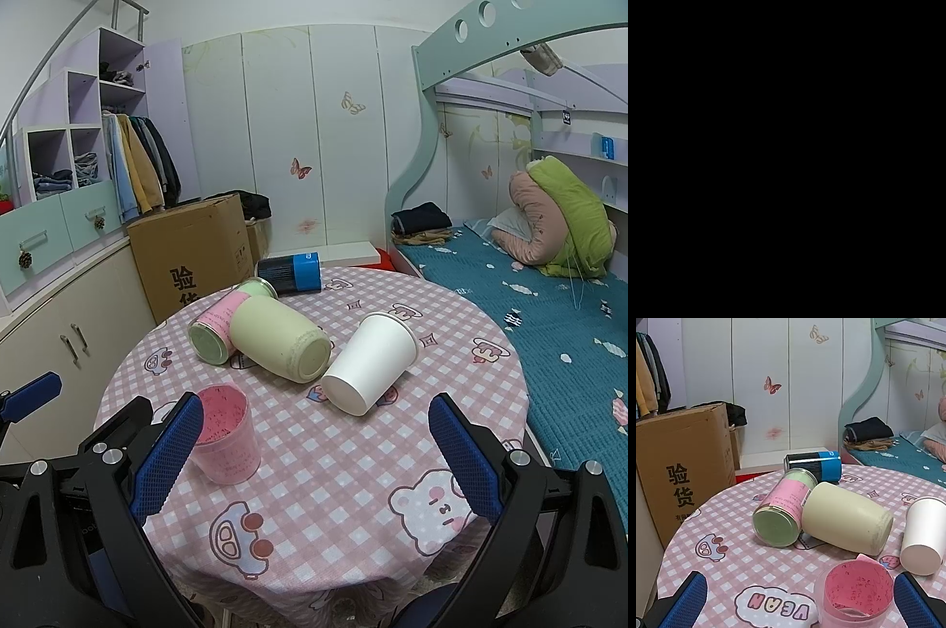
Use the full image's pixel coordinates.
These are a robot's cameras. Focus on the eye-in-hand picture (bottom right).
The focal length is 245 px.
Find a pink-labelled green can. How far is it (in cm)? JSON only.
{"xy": [785, 508], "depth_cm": 30.9}
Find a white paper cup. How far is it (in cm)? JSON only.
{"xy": [924, 535], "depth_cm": 25.8}
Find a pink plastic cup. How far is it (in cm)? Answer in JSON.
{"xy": [854, 606], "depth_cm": 22.9}
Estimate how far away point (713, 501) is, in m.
0.469
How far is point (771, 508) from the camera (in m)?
0.311
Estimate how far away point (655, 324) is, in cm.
107.2
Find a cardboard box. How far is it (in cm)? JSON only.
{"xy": [685, 473], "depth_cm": 102.6}
